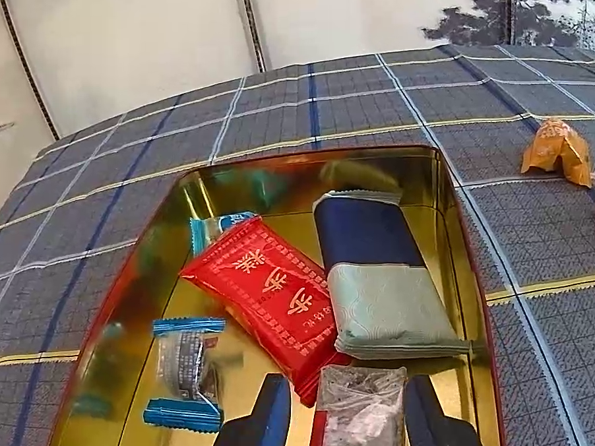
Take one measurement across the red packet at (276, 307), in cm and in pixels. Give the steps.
Actual span ≈ 5.4 cm
Endpoints: (249, 334), (320, 266)
Span in pixels = √((320 - 249)² + (334 - 266)²) = 98 px
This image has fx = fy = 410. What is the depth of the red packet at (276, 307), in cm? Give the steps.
Depth = focal length × actual span / span in pixels = 410 × 5.4 / 98 = 22.6 cm
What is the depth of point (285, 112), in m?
0.43
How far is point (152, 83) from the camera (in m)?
0.67
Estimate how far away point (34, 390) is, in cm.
20.6
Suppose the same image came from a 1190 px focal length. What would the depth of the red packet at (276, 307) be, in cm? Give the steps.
Depth = focal length × actual span / span in pixels = 1190 × 5.4 / 98 = 65.6 cm
